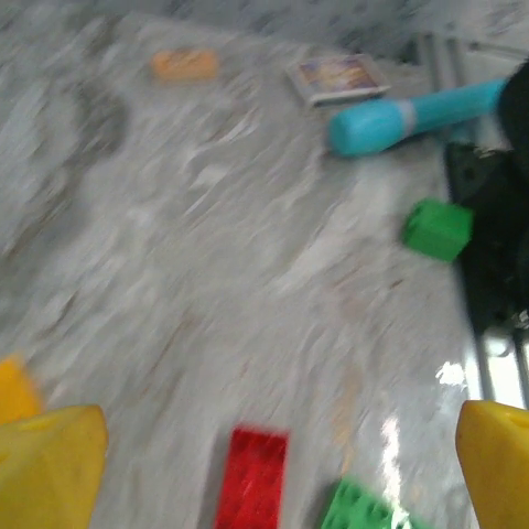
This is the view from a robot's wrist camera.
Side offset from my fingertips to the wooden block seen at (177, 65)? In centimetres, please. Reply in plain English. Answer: Taken left-right from the claw, the wooden block seen at (177, 65) is located 9.9 centimetres to the left.
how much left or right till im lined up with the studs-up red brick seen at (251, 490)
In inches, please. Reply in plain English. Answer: The left-right offset of the studs-up red brick seen at (251, 490) with respect to the end effector is 0.5 inches to the left.
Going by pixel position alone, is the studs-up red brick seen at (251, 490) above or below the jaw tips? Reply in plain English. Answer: The studs-up red brick seen at (251, 490) appears below the jaw tips in the camera image.
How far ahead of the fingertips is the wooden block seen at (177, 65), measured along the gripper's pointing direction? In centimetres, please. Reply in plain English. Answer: Projected onto the approach axis, the distance from the fingertips to the wooden block seen at (177, 65) comes to 39.2 centimetres.
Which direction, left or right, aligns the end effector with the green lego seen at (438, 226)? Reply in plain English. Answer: Compared with the jaws, the green lego seen at (438, 226) is off to the right.
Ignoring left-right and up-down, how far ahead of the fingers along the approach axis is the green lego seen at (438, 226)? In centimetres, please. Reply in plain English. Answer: The forward distance from the fingertips along the gripper's pointing direction to the green lego seen at (438, 226) is 23.8 centimetres.
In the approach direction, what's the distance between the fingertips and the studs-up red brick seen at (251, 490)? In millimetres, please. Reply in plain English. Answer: For the fingertips to be even with the studs-up red brick seen at (251, 490), the arm must advance 81 millimetres.
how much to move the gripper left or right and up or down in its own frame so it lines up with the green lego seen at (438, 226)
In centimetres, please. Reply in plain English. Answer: Aligning the claw with the green lego seen at (438, 226) in the end effector's frame takes 12.0 centimetres to the right and 4.2 centimetres down.
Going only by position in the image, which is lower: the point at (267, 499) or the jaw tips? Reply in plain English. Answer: In the image, the point at (267, 499) appears lower than the jaw tips.
